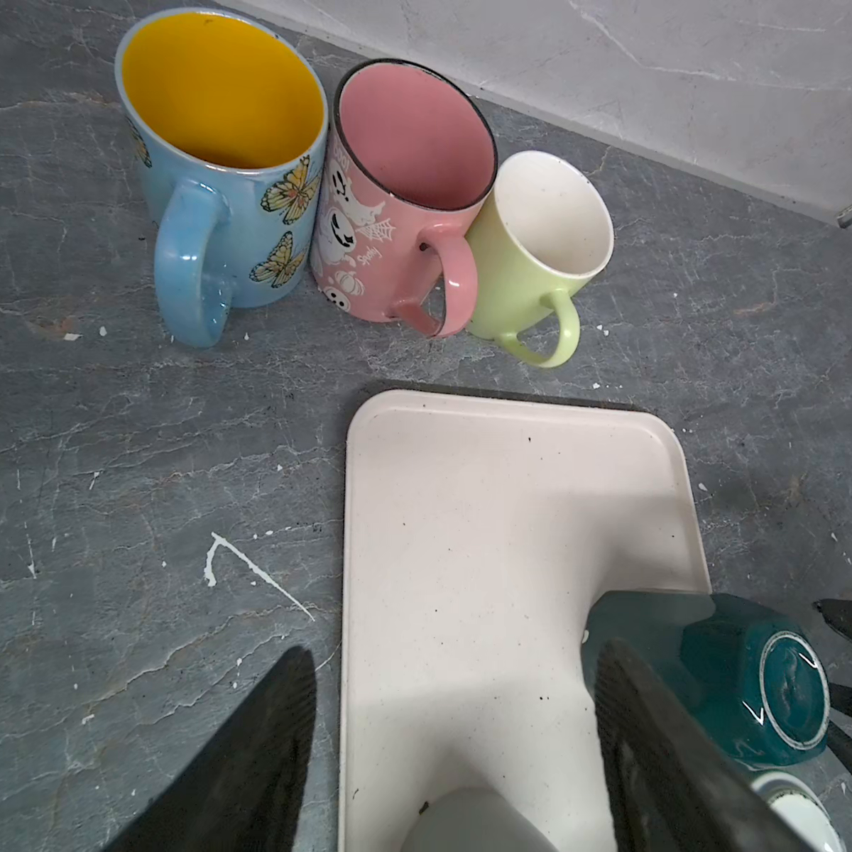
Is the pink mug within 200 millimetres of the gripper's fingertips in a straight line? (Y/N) N
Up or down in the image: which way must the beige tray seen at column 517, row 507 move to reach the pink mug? up
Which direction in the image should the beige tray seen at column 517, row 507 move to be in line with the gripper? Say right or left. left
